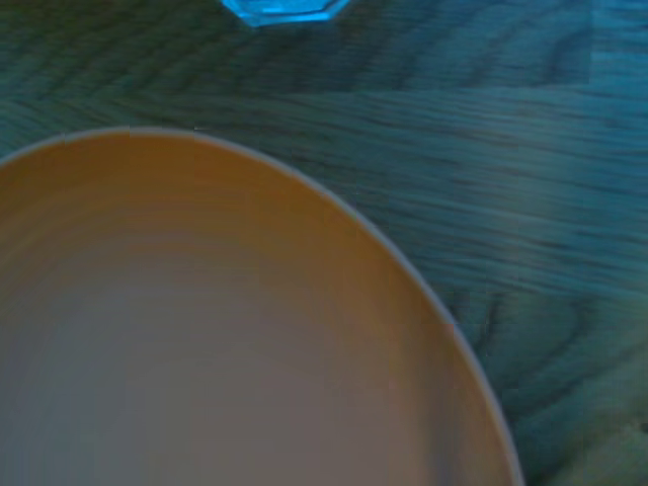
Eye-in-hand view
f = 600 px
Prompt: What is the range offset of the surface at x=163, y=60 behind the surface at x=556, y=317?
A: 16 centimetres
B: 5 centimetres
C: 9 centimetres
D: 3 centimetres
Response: D

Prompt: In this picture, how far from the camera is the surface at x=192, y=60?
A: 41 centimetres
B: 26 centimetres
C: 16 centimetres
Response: C

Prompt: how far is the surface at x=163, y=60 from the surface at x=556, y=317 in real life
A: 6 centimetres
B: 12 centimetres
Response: B

